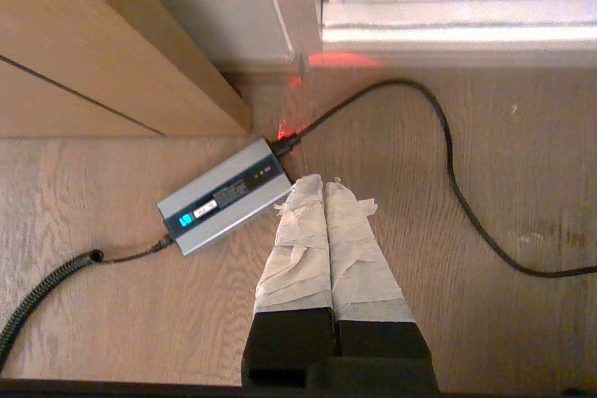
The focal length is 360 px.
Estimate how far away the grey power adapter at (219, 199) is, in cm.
60.8
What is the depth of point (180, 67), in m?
0.36
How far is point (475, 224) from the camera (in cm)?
58.2
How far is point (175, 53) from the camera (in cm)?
34.9
